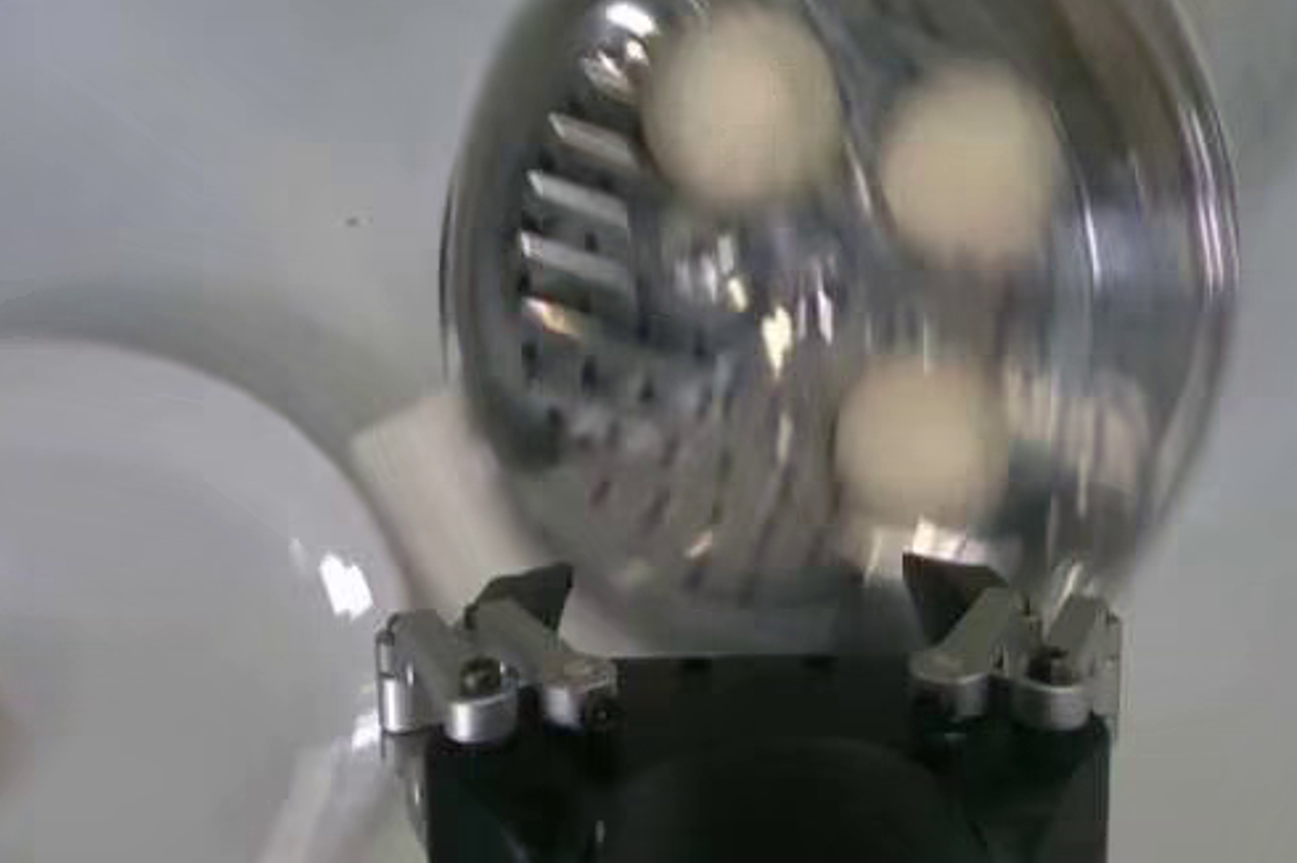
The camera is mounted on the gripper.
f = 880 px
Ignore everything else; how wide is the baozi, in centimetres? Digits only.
7.2
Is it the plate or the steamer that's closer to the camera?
steamer
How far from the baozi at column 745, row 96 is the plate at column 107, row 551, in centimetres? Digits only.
37.5
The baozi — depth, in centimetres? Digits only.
31.5
